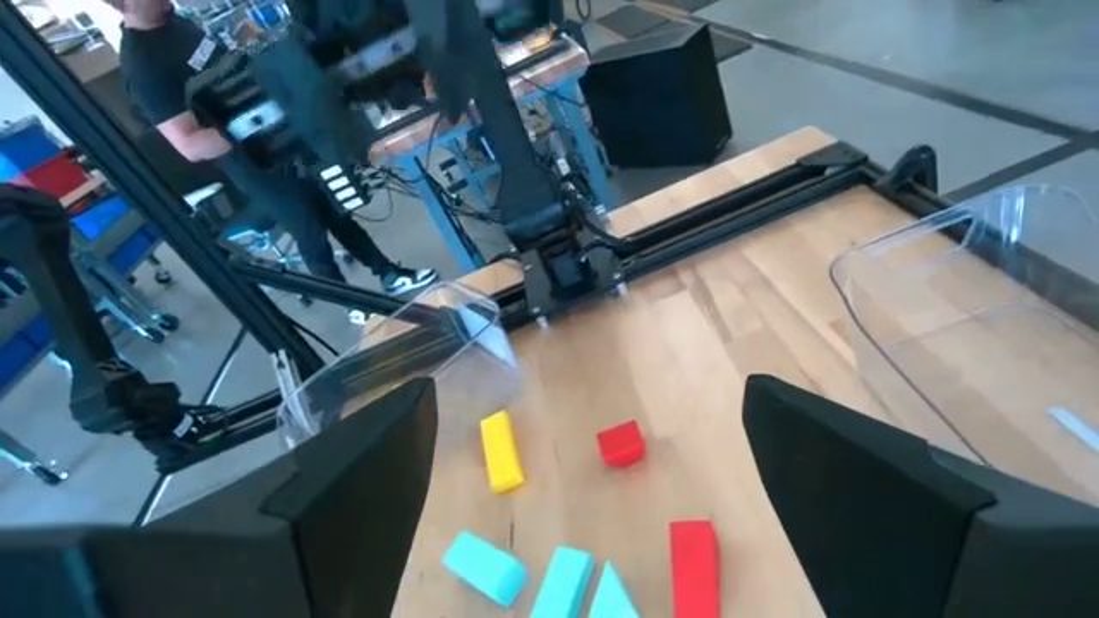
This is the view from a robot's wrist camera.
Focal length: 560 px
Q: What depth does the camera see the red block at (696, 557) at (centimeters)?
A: 39.0 centimeters
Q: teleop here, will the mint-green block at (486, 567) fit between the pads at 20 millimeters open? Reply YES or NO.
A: NO
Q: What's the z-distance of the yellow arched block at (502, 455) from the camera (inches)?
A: 21.2 inches
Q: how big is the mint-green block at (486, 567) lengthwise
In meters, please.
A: 0.068 meters
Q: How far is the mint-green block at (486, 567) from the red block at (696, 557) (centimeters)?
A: 16.1 centimeters
